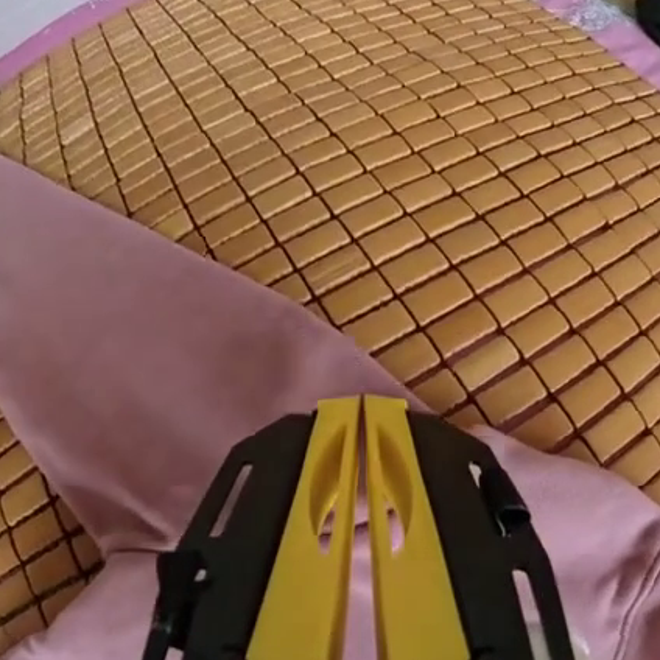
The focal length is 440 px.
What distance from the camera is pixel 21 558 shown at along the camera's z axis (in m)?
0.205

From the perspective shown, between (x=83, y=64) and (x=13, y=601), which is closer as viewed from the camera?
(x=13, y=601)

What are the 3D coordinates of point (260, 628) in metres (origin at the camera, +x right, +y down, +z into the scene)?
(-0.012, 0.046, 0.057)

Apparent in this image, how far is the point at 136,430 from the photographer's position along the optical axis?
23.2cm

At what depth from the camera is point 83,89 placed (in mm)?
391

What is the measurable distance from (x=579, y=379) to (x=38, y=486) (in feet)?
1.070

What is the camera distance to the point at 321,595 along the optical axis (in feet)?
0.206

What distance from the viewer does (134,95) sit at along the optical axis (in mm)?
367

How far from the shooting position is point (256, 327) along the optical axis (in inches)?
9.80

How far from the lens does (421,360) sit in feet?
0.760

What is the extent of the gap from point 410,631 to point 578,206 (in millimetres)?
296

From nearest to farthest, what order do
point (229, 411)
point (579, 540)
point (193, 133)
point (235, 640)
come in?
point (235, 640) < point (579, 540) < point (229, 411) < point (193, 133)

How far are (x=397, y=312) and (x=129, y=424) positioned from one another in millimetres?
166

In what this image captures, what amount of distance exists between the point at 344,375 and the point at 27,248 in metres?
0.276

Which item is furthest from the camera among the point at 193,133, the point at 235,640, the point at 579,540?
the point at 193,133

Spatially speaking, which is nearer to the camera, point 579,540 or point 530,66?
point 579,540

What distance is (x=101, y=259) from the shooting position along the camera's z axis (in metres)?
0.286

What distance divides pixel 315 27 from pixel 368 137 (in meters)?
0.183

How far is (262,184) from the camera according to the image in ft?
0.972

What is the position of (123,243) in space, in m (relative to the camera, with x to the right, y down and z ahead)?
(-0.143, -0.063, 0.289)

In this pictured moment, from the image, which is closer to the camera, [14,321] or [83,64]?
[14,321]

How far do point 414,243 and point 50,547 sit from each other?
28.5 cm

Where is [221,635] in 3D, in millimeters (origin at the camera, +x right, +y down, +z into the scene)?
(-18, 46, 56)
